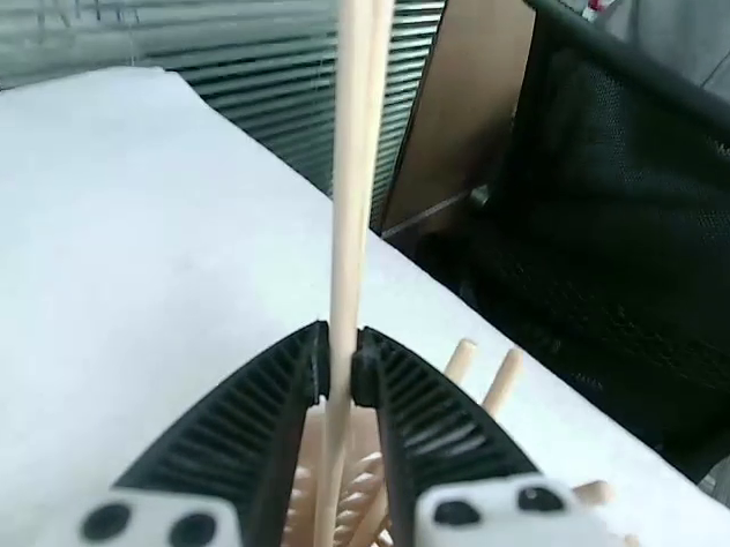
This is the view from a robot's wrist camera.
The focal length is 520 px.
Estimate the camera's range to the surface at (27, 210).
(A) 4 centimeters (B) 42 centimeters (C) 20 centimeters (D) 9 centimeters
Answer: B
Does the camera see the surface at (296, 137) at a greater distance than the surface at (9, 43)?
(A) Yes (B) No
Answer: A
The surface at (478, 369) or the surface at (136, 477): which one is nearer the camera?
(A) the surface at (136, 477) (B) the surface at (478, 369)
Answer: A
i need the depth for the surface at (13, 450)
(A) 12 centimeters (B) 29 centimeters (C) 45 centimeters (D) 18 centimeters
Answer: B
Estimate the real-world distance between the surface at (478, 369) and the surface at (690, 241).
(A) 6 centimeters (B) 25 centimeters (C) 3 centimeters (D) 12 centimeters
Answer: B
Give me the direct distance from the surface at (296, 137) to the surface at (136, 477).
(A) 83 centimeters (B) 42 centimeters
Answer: A
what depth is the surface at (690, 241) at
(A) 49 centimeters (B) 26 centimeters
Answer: A
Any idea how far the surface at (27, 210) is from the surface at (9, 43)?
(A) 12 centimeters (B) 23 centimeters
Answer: B
